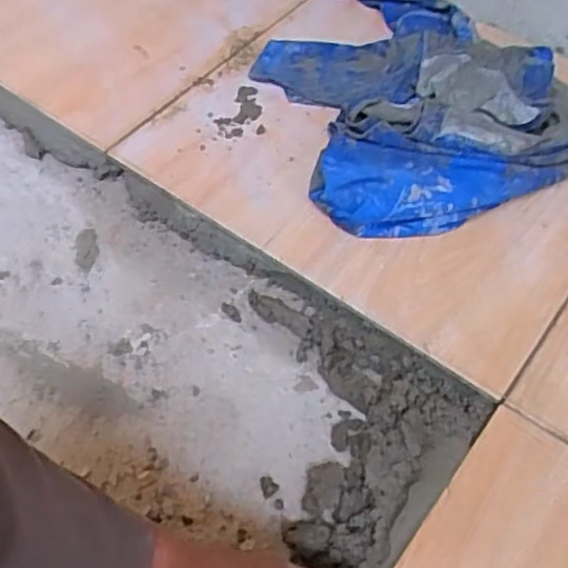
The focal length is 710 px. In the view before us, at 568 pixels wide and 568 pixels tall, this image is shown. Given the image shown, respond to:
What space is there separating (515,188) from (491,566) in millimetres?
311

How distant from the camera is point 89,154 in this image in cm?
65.5

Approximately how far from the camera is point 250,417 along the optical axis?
0.53 meters

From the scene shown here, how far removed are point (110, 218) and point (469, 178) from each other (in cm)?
31.8

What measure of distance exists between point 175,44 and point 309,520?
50.9 centimetres

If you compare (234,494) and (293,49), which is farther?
(293,49)

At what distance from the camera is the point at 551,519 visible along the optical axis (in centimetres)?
46.4

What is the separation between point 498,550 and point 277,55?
0.49 metres

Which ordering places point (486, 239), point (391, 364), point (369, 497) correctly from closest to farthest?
point (369, 497) → point (391, 364) → point (486, 239)

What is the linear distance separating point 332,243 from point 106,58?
325mm

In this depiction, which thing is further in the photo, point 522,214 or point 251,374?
point 522,214

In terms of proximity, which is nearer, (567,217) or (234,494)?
(234,494)

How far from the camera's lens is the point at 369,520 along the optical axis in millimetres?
470

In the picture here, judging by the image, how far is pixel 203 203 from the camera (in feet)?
2.02

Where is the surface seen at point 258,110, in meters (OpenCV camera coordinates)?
(-0.025, -0.167, 0.675)

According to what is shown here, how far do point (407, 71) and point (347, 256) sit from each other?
20.3cm

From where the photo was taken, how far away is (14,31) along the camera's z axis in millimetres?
763

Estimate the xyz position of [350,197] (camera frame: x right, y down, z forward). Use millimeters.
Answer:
(54, -71, 576)

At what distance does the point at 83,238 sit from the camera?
61.8 cm

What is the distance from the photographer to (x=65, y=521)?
30.7 centimetres

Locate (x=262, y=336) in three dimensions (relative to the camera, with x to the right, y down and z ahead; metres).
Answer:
(-0.017, 0.042, 0.568)

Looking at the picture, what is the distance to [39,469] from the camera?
1.040ft

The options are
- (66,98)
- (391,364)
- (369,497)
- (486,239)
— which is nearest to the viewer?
(369,497)
